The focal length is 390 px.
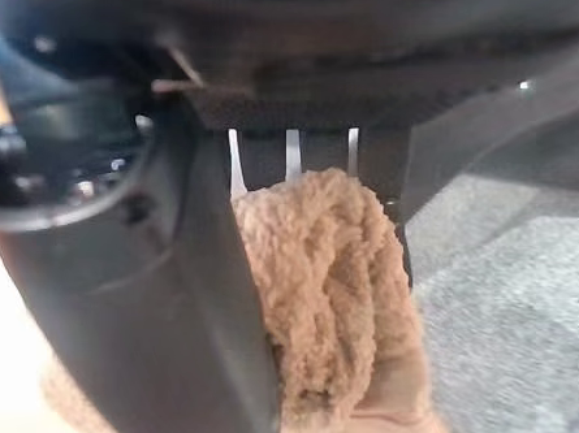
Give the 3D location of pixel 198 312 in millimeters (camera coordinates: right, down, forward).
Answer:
(-13, 14, 56)

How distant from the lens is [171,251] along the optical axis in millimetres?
50

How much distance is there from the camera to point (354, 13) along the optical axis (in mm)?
46

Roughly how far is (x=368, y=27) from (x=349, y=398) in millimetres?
68

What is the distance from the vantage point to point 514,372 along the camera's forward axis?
400 mm

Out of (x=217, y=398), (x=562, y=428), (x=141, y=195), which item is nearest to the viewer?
(x=141, y=195)

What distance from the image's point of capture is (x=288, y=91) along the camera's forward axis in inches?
2.30

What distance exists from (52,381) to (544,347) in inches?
17.38

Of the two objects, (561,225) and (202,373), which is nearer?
(202,373)

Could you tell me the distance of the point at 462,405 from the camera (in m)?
0.417

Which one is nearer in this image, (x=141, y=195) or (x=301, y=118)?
(x=141, y=195)

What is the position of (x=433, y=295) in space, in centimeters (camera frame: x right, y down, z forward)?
(18.1, 10.1, 49.2)

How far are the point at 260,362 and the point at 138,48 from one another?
0.055m

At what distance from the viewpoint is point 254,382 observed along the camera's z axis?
7.1cm

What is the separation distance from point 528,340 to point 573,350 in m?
0.038

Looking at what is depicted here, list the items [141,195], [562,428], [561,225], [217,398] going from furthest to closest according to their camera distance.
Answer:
[561,225], [562,428], [217,398], [141,195]

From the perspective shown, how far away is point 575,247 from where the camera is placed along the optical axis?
0.414 meters

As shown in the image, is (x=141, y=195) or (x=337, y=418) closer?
(x=141, y=195)

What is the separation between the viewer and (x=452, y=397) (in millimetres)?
427

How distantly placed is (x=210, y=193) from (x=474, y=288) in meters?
0.476

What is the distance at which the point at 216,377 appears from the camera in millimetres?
64

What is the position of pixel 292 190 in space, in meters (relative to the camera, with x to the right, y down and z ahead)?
(0.000, -0.006, 0.087)
